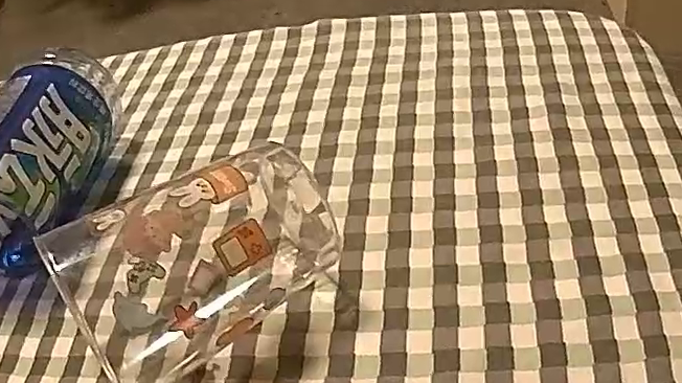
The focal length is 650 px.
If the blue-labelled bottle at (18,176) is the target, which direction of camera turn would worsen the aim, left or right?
right
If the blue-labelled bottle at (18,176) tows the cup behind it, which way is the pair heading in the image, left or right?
left
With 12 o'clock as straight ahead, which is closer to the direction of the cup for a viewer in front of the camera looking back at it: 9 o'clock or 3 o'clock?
3 o'clock
